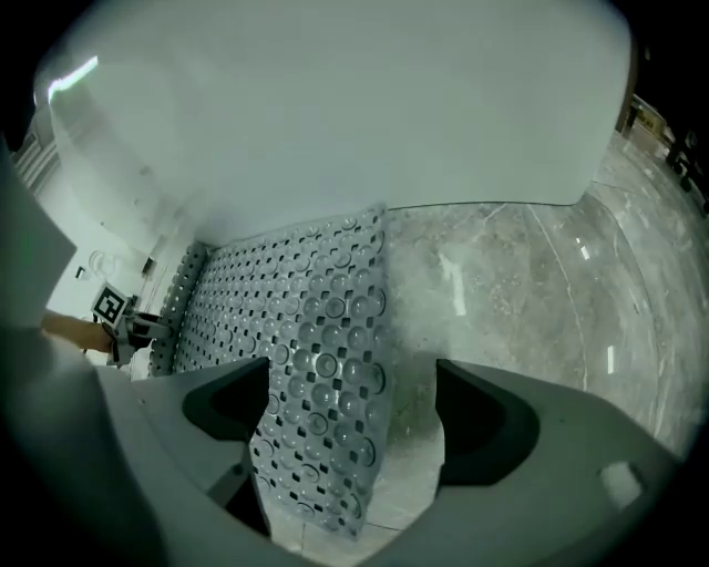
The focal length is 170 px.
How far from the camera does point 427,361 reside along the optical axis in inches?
4.79

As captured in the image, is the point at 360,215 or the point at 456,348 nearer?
the point at 456,348

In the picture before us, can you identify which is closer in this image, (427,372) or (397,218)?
(427,372)

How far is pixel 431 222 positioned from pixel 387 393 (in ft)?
0.576

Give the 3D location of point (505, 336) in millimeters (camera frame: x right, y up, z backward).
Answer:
(126, -46, -107)

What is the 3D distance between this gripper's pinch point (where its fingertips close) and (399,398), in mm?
61

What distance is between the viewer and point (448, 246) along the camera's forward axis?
15.3 centimetres

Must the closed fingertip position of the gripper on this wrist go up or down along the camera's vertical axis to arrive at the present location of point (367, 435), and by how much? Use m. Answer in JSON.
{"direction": "down", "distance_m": 0.074}

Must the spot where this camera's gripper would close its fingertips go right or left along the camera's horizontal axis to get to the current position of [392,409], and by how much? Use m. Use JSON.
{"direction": "right", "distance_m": 0.038}

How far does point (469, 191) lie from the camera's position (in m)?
0.148

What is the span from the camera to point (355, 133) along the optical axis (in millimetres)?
123

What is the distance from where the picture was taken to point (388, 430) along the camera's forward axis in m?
0.107

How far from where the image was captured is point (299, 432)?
0.131 m

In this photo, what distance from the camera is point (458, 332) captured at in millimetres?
122

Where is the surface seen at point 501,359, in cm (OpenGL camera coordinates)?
(11.9, -6.3, -10.1)

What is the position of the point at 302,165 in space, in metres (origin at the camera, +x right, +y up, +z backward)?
(-0.055, 0.126, -0.157)

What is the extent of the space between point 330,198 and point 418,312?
0.539ft

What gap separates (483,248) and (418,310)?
93 mm

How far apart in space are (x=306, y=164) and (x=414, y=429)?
26.6 centimetres

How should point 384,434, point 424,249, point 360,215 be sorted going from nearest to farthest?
point 384,434
point 424,249
point 360,215

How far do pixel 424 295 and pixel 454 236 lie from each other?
0.072 meters

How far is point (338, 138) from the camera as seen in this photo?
12.9cm

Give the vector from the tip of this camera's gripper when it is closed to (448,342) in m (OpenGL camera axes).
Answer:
(0.084, 0.002, -0.016)

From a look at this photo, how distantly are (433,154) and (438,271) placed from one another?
113mm

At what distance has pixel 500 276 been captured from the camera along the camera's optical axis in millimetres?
127

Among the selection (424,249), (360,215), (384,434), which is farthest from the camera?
(360,215)

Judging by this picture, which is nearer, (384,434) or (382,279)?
(384,434)
